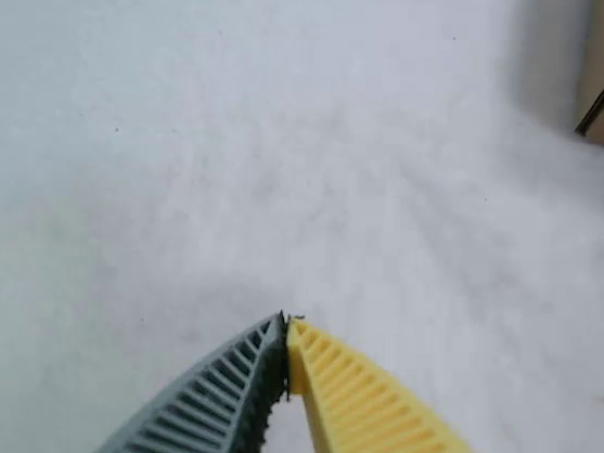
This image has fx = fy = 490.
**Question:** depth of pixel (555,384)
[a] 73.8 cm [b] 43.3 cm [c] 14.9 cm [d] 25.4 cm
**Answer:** c

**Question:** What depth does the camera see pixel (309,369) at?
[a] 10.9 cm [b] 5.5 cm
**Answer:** a

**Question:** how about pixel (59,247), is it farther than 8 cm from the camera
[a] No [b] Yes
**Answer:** b

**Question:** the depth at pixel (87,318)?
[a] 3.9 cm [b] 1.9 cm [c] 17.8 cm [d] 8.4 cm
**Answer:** c

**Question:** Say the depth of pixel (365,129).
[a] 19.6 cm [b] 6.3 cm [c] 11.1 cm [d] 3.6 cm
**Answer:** a

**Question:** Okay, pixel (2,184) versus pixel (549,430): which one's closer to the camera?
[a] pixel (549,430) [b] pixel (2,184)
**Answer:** a

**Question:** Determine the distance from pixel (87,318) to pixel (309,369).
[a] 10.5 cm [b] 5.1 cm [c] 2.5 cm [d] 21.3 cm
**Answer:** a

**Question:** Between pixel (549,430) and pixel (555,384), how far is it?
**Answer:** 1.4 cm

